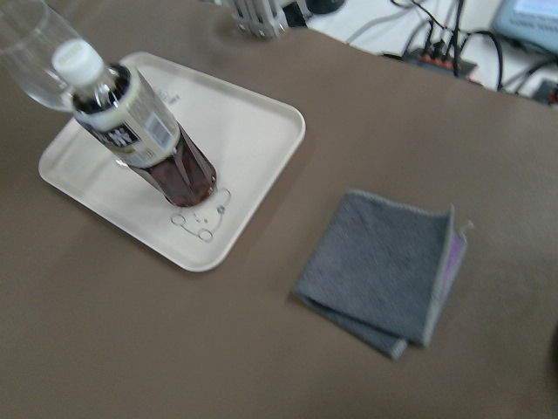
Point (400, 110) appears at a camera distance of 439 mm.
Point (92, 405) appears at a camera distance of 393 mm.
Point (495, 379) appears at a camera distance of 330 mm.
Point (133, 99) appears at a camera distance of 306 mm.
